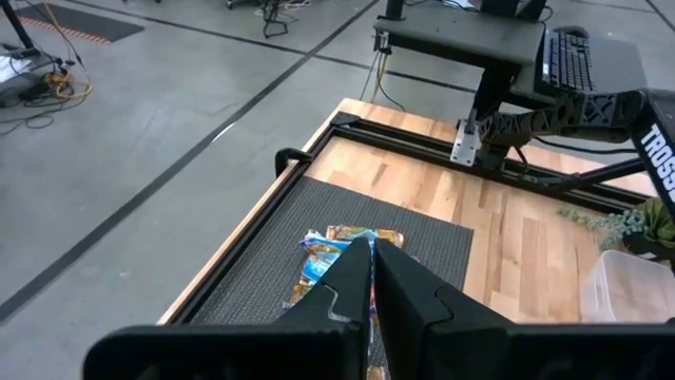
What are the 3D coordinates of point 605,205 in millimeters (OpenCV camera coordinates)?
(535, 24, 681)

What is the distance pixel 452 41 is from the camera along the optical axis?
3.086 ft

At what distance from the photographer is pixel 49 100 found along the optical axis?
7.880 feet

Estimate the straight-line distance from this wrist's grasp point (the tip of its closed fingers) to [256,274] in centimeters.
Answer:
47.7

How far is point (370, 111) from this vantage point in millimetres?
905

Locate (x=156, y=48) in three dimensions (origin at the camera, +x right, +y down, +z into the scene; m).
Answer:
(-1.658, -1.311, 3.051)

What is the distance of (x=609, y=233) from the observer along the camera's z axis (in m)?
0.629

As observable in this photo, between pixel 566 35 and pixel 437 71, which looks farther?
pixel 437 71

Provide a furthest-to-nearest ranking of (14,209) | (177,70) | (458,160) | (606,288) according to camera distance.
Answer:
(177,70)
(14,209)
(458,160)
(606,288)

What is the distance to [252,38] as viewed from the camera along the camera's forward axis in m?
3.271

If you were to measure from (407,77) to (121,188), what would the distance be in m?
2.241

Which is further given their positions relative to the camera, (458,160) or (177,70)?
(177,70)

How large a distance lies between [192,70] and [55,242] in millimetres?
1753

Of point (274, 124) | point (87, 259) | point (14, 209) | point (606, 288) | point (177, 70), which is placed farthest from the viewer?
point (177, 70)

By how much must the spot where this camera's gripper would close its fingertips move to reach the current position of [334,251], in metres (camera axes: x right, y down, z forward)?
(-0.019, 0.073, 0.433)

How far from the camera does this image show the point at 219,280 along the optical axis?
0.538 meters

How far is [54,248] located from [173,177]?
618mm

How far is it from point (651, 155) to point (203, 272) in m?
0.577

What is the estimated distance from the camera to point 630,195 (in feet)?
2.303

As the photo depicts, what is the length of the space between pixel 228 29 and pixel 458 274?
142.06 inches

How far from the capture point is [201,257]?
1530 millimetres

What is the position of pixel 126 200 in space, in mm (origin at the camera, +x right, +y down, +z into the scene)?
(-1119, 34, 1768)

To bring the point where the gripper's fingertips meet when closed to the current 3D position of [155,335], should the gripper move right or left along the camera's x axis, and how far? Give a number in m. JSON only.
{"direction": "left", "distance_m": 0.029}

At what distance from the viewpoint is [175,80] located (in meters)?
2.664

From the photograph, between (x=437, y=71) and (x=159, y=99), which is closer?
(x=159, y=99)

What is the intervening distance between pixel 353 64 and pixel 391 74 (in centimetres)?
34.4

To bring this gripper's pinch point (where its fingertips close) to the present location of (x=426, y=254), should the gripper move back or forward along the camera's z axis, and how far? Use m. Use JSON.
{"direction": "forward", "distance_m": 0.485}
